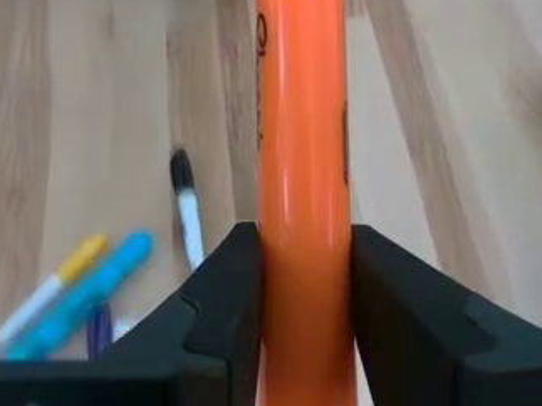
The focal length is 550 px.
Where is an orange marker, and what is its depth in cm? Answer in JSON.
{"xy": [311, 403], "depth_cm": 9.2}
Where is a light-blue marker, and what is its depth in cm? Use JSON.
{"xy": [42, 339], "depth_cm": 31.6}
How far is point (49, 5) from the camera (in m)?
0.47
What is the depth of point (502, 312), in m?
0.07
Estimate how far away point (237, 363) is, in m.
0.07
